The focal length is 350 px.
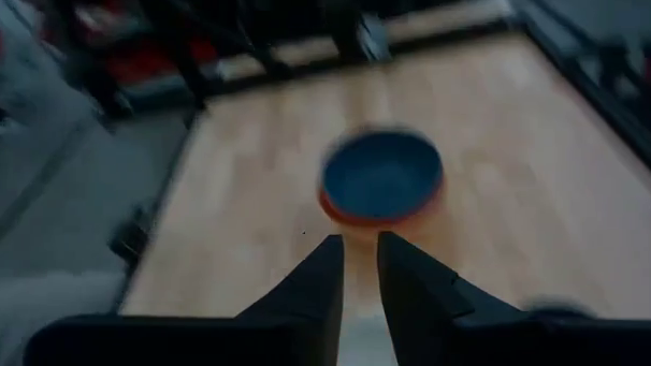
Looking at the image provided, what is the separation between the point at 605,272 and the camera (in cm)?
35.1

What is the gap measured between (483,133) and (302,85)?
0.41 metres

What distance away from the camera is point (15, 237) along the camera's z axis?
1.79 m

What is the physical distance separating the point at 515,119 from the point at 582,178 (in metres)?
0.15

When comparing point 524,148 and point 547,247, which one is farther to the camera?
point 524,148

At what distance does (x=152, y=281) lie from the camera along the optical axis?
493 mm

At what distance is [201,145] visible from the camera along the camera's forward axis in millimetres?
724

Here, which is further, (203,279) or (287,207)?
(287,207)

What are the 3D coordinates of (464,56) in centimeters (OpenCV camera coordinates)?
(29.3, -26.7, 74.0)

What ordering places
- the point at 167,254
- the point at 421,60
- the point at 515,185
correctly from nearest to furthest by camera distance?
the point at 515,185 < the point at 167,254 < the point at 421,60

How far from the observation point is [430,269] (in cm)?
7.8

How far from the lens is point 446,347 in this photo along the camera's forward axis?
5.8cm

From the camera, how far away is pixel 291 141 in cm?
65.4

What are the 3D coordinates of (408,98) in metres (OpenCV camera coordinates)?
(0.160, -0.163, 0.676)

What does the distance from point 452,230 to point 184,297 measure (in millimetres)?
360

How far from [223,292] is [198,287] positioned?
43 millimetres

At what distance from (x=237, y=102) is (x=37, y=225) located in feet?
5.62

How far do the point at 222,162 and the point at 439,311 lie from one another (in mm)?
639

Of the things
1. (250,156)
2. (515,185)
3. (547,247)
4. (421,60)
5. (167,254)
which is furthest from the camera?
(421,60)

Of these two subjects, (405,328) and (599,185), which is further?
(599,185)

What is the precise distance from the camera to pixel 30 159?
233.5 cm

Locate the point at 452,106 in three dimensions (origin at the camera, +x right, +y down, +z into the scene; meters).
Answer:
(0.225, -0.135, 0.621)

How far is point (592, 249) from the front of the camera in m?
0.37
